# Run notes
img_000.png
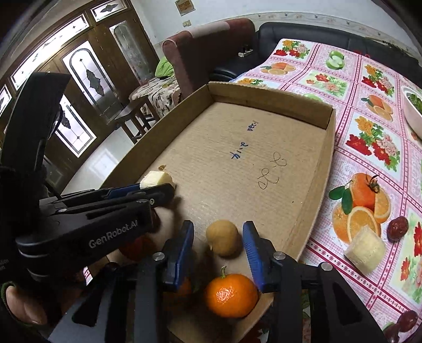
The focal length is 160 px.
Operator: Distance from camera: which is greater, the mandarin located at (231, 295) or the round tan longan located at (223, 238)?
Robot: round tan longan
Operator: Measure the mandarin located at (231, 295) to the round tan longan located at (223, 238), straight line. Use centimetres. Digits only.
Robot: 4.6
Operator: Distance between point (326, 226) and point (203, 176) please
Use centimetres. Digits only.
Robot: 13.7
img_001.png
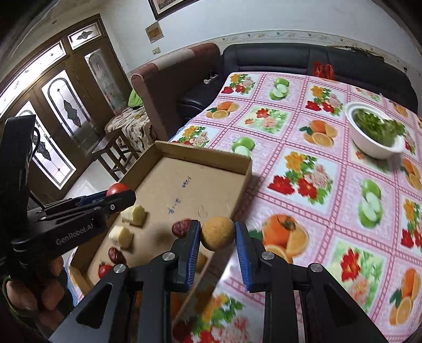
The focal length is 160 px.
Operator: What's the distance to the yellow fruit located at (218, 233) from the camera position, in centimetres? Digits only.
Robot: 10.5
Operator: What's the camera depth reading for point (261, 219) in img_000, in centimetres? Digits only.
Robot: 13.6
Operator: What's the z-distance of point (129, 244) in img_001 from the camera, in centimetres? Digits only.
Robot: 21.3
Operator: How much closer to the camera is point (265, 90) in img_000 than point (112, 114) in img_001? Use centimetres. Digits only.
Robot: 234.5
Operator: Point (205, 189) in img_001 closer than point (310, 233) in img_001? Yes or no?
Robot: No
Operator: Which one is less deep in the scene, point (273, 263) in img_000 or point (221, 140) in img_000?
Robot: point (273, 263) in img_000
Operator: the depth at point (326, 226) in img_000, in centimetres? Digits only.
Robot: 11.5
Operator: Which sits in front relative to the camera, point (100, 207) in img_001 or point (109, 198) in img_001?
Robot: point (100, 207) in img_001
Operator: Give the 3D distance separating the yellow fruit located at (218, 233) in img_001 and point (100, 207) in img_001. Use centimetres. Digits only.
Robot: 9.2
